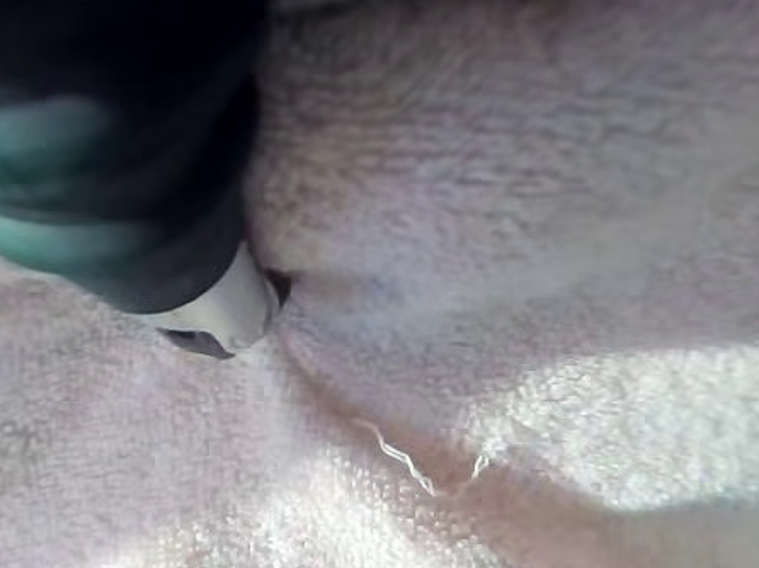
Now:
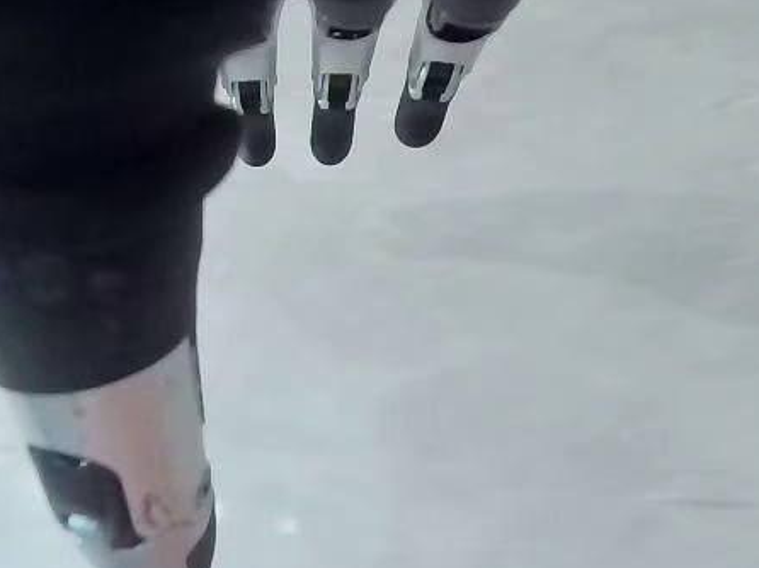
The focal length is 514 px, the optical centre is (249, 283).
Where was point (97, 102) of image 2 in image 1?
on the gripper
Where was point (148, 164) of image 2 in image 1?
on the gripper
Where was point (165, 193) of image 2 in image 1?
on the gripper
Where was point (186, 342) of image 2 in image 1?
on the gripper
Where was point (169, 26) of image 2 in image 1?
on the gripper
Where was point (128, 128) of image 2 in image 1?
on the gripper
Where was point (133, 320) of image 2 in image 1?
on the gripper
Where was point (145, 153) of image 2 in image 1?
on the gripper
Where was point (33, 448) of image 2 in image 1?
on the gripper
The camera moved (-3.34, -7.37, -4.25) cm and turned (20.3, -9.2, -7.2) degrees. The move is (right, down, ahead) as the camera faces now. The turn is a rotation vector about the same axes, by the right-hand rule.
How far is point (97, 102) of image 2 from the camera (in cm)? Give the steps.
Match in image 1: it moves with the camera, so can't triangulate
Depth by eye ~ 4.6 cm
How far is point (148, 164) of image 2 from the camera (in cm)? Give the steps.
Match in image 1: it moves with the camera, so can't triangulate
Depth by eye ~ 5.1 cm
